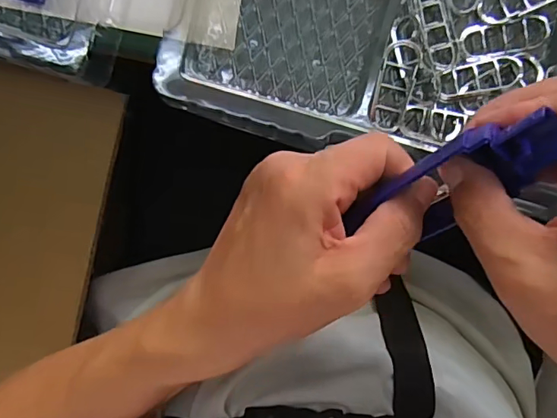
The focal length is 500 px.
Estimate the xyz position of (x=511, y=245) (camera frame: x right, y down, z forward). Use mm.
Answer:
(95, 15, 197)

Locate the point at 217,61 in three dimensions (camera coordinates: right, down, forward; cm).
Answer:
(-3.4, -8.6, 30.6)

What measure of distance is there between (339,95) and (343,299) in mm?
140

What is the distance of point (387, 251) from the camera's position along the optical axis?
0.219m

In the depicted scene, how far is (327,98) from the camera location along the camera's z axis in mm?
308

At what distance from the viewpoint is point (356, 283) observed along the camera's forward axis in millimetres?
215

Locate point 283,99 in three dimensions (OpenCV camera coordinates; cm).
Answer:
(0.5, -6.5, 30.8)

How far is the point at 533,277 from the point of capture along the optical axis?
0.625 ft

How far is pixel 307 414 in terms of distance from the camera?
0.959 feet

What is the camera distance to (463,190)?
215mm

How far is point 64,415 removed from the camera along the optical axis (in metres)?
0.285

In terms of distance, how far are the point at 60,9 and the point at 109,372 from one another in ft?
0.689

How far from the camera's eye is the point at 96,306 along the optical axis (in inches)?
17.70

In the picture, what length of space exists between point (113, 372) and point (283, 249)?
0.123 m

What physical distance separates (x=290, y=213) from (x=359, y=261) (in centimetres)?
3.6

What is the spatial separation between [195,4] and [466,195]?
189 millimetres

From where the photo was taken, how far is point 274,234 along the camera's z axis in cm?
21.8
